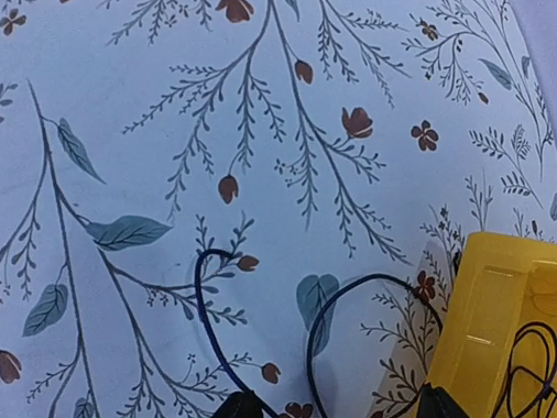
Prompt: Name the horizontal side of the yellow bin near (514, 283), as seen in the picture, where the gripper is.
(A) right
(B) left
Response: B

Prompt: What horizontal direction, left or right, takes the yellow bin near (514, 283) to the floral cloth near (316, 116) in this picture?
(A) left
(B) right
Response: A

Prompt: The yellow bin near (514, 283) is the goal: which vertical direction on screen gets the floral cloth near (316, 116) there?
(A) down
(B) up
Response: A

